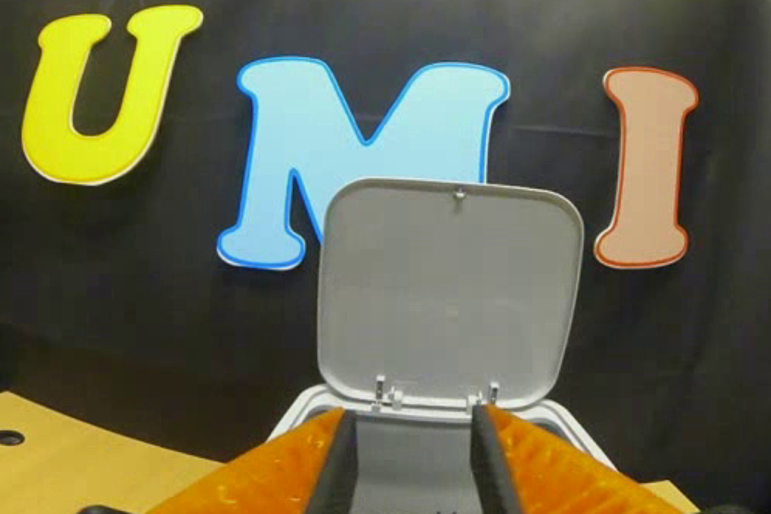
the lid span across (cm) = 19.4
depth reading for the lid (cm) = 35.6
